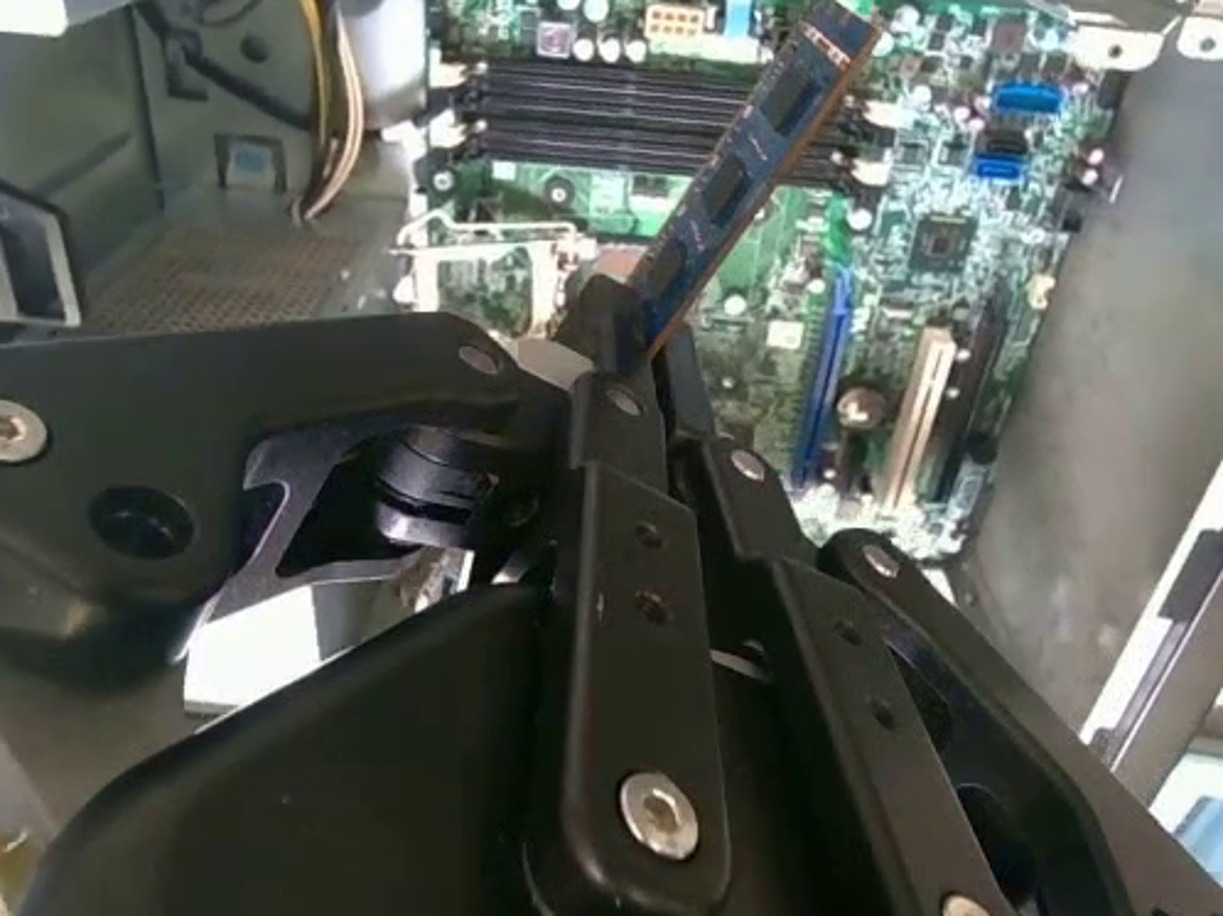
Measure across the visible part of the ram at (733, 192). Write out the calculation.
Real size ≈ 5.5 cm
Endpoints: (638, 339), (852, 9)
Size in pixels = √((852 − 638)² + (339 − 9)²) = 393 px
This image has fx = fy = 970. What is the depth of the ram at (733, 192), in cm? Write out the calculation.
Distance = focal length × real size ÷ size in pixels = 970 × 5.5 ÷ 393 = 13.6 cm
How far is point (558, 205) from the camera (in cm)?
36.7
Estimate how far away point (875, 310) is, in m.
0.38
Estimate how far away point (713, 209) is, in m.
0.14
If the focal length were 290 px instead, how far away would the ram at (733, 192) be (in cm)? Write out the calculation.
Distance = focal length × real size ÷ size in pixels = 290 × 5.5 ÷ 393 = 4.1 cm
